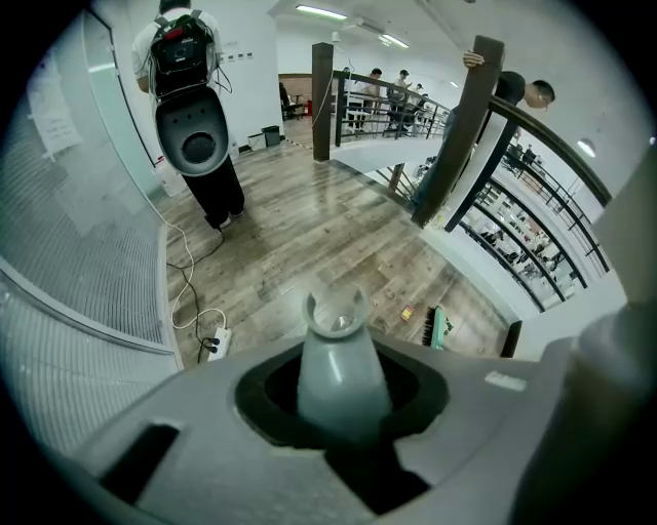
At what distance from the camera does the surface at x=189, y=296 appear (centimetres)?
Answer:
78.2 cm
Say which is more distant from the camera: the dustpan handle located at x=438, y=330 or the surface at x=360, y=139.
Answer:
The surface at x=360, y=139
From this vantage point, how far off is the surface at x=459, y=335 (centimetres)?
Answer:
71.4 cm
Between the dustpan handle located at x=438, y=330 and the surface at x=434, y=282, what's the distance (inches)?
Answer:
18.3 in
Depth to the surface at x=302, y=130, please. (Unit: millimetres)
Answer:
2877 mm
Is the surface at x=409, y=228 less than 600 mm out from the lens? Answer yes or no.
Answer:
No
